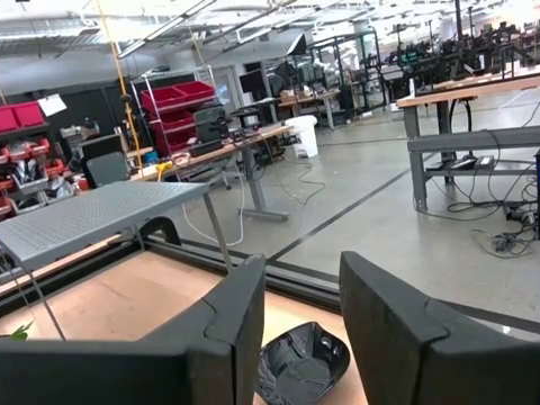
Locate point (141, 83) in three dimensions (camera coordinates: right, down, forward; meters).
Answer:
(-1.660, -1.525, 4.628)

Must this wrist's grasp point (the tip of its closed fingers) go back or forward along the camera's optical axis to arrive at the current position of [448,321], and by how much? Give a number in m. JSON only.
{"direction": "back", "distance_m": 0.044}

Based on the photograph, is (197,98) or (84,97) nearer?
(84,97)

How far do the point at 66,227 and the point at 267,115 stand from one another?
4708 mm

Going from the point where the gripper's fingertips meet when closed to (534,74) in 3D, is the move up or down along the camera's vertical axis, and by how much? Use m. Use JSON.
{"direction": "up", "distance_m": 0.666}

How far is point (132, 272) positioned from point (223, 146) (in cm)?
220.2

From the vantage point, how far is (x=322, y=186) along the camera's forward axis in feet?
12.727

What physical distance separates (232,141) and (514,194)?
205.0 cm

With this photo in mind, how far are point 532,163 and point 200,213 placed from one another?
2710 mm

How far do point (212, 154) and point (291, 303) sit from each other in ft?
7.478

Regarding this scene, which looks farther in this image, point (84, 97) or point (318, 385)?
point (84, 97)

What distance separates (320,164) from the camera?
178.80 inches

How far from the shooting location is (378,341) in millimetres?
77

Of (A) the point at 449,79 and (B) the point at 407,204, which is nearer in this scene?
(A) the point at 449,79

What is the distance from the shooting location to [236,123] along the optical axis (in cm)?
360.7

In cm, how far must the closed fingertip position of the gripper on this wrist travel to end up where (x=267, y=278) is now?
39.1

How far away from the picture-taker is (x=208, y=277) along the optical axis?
573 mm

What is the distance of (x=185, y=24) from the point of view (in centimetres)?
465.7

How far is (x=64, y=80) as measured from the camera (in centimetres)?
427.3

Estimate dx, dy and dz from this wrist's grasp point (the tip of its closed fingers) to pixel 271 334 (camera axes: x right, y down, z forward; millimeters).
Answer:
(-7, 127, 291)

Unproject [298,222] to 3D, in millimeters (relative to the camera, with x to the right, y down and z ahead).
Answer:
(238, 166, 3068)

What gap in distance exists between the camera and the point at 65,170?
83.19 inches

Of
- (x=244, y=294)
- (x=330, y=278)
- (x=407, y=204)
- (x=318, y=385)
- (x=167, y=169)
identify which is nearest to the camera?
(x=244, y=294)

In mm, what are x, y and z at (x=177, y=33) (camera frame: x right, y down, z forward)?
(-1224, -2225, 4738)

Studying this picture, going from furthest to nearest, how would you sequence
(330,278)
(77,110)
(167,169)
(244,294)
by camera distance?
(77,110) > (167,169) > (330,278) > (244,294)

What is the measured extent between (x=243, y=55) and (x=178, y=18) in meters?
0.957

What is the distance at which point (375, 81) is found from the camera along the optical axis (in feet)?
16.960
